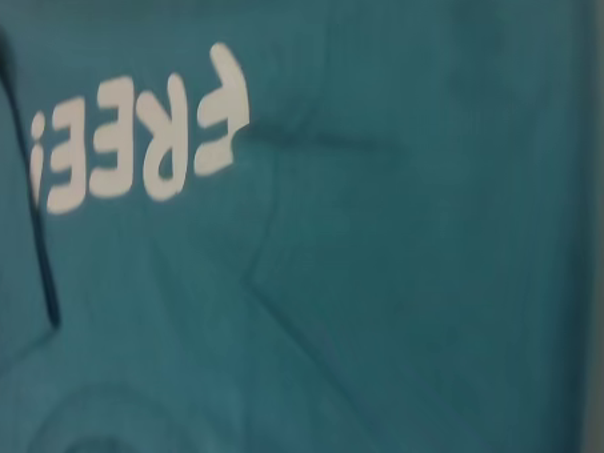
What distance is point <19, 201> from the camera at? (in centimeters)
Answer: Estimated at 43.2 centimeters.
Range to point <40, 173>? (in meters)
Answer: Depth: 0.423 meters.
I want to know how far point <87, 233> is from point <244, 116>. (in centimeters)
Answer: Roughly 11.8 centimeters in a straight line.
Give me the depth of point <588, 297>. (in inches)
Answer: Looks like 8.3 inches.
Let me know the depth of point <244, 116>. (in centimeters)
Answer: 31.3 centimeters, roughly.
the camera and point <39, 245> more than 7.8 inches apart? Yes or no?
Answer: yes
